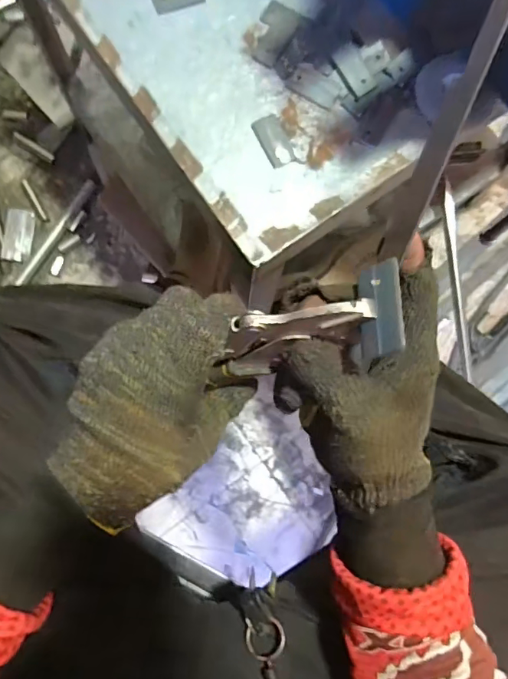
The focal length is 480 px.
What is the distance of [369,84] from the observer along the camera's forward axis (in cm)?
45.7

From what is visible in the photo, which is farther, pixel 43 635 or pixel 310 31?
pixel 310 31

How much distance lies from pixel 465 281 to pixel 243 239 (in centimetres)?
70.7

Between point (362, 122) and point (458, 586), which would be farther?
point (362, 122)

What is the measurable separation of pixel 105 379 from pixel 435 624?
0.26 meters

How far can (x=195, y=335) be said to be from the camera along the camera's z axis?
254 mm

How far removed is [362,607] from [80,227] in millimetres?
871

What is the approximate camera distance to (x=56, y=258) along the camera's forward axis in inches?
37.33

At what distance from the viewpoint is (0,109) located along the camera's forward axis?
38.77 inches

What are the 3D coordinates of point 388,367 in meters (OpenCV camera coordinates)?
(0.079, 0.017, 0.288)

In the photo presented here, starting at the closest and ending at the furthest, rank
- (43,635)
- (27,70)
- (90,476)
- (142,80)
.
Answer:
(90,476) < (43,635) < (142,80) < (27,70)

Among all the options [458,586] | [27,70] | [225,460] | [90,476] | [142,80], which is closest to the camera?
[90,476]

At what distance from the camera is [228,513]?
2.888ft

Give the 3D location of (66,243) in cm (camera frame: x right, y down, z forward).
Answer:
(-37.3, -18.9, 95.5)

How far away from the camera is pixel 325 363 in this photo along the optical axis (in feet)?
0.89

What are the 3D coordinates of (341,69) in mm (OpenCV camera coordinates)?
(80, -248, 459)

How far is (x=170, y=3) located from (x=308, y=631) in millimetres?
594

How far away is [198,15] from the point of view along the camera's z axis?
476 mm

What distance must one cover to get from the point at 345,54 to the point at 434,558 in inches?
17.04

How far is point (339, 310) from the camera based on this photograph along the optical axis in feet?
0.81

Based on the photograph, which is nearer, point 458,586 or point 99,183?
point 458,586

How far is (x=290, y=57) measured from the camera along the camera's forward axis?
468 millimetres

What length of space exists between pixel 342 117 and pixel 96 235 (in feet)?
2.11
